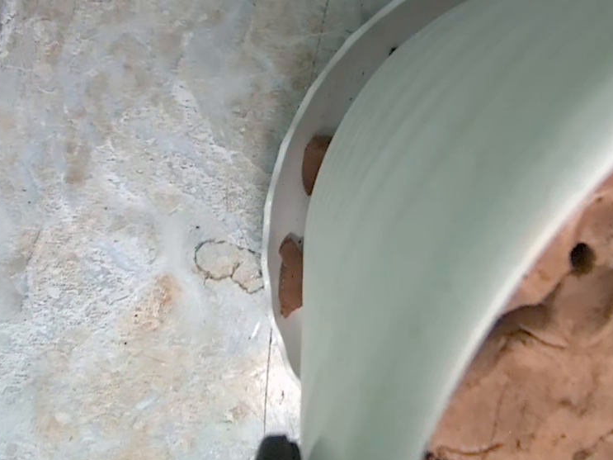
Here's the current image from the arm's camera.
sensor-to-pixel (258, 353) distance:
25.6 centimeters
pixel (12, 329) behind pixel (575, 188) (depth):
19.3 centimeters
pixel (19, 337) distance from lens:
25.0 centimeters
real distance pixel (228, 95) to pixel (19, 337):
13.2 centimeters
